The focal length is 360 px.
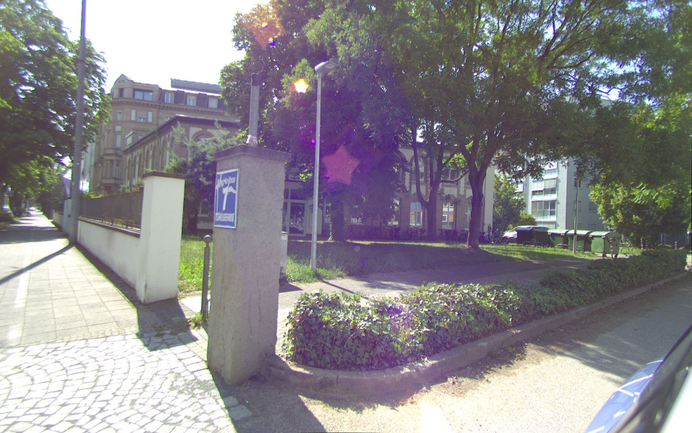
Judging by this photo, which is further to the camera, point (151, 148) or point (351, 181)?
point (151, 148)

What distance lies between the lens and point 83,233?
13.1m

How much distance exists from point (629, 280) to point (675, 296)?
1036mm

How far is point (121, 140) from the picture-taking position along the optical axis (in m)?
48.8

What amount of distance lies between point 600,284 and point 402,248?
28.3 ft

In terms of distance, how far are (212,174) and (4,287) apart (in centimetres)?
1269

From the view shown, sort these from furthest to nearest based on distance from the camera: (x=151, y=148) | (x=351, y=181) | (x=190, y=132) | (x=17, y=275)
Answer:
(x=151, y=148) > (x=190, y=132) > (x=351, y=181) > (x=17, y=275)

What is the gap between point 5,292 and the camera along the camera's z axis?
19.2ft

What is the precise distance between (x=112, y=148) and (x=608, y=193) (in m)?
59.0

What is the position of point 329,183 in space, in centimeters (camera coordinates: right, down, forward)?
(-45, -108, 1416)

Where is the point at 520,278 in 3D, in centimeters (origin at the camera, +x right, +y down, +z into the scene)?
(452, 159, 903)

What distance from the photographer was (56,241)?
1542 cm

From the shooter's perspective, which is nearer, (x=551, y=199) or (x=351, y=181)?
(x=351, y=181)

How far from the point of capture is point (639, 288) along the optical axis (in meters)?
8.30

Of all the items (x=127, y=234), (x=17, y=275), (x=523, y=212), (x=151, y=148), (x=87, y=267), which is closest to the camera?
(x=127, y=234)

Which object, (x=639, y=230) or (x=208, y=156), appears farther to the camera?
(x=639, y=230)

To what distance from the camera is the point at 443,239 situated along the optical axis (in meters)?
24.4

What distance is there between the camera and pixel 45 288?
620cm

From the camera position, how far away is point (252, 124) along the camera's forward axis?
3.36m

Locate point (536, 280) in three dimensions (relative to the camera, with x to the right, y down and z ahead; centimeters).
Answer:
(478, 159, 875)

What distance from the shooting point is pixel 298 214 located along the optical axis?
3200 centimetres

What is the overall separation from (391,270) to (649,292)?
613cm

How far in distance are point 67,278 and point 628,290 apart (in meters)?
11.9
